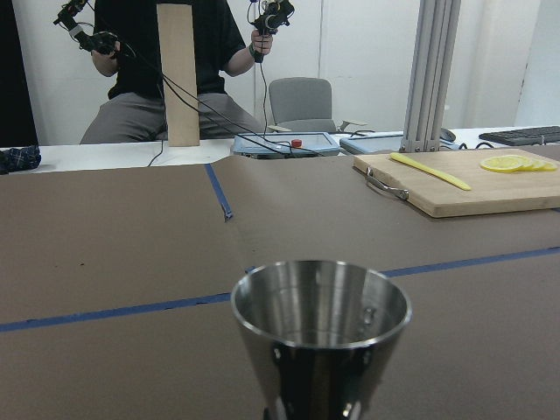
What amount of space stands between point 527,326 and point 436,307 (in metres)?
0.062

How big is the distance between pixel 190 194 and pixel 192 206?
0.139ft

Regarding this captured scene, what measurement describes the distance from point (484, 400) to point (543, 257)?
0.221m

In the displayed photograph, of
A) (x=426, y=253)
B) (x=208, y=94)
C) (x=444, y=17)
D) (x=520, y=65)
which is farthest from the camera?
(x=520, y=65)

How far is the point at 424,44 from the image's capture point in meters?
0.679

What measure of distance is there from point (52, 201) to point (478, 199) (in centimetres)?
52.5

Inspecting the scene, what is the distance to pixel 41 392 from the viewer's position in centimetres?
23.1

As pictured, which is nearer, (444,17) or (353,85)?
(444,17)

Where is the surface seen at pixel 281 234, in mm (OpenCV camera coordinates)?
(1, 23, 434)

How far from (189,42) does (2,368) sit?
3.576 feet

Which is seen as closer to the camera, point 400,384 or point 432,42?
point 400,384

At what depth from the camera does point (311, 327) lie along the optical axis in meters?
0.208

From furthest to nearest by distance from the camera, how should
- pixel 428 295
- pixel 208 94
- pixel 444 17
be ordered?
pixel 208 94 → pixel 444 17 → pixel 428 295

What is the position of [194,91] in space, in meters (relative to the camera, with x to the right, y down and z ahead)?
(-0.257, -0.362, 1.219)

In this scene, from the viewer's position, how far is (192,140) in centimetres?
125.3

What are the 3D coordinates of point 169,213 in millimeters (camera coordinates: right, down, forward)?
(-131, 2, 481)

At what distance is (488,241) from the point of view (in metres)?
0.424

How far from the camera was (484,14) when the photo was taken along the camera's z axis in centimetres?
246.9

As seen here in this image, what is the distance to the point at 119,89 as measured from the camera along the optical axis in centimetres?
154.7

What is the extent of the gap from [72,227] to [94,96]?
2090mm

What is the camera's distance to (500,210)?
49.1cm

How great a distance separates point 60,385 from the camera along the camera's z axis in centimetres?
23.6
